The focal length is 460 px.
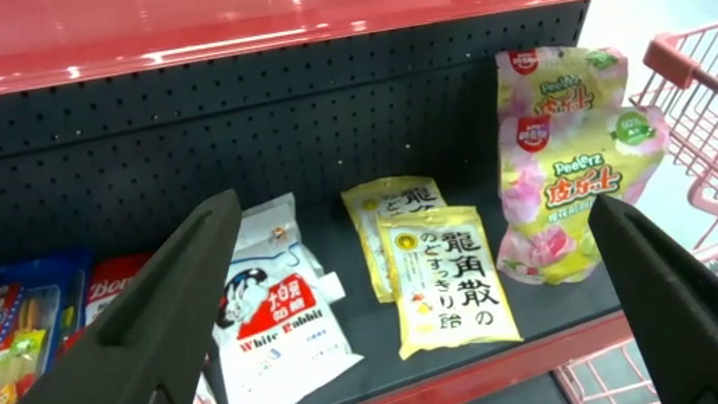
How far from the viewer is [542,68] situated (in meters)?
0.552

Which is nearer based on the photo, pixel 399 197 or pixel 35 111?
pixel 35 111

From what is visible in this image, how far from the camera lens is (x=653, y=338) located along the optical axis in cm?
9.4

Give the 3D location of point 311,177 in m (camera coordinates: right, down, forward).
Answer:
(-0.062, -0.032, 0.611)

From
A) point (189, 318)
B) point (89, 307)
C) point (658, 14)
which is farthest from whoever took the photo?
point (658, 14)

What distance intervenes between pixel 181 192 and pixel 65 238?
14.4 cm

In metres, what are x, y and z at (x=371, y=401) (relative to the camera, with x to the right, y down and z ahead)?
(0.012, 0.202, 0.450)

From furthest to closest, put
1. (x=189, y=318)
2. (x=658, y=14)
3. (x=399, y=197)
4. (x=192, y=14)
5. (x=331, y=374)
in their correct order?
(x=658, y=14), (x=399, y=197), (x=331, y=374), (x=192, y=14), (x=189, y=318)

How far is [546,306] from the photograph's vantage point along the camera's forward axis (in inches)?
20.06

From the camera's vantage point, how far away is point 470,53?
1.847 feet

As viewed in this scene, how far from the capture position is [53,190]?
1.708ft

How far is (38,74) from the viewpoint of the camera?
0.143 metres

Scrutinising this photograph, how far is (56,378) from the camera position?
7.2 cm

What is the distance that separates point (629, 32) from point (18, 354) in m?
2.705

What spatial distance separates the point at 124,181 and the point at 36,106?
0.362ft

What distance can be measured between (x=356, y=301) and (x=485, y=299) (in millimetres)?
146

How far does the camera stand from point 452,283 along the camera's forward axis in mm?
506

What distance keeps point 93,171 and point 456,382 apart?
0.458 m

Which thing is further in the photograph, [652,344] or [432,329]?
[432,329]

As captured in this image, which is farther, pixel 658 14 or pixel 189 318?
pixel 658 14

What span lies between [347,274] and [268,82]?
0.778 ft

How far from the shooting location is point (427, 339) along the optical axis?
18.47 inches

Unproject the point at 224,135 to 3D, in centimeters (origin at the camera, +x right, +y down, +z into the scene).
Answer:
(-15.5, -7.6, 54.0)
